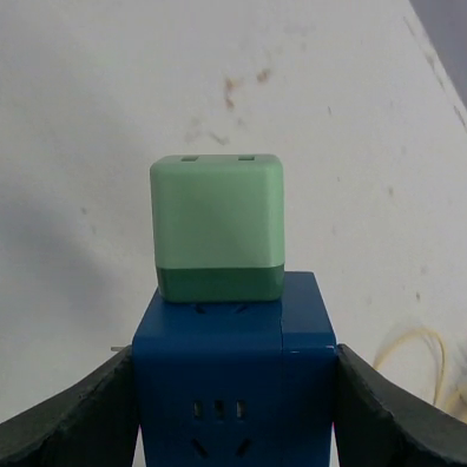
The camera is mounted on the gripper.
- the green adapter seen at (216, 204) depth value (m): 0.135
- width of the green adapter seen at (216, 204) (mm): 39
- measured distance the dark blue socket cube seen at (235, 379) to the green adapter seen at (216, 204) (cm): 5.0
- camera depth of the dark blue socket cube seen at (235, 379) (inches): 5.1
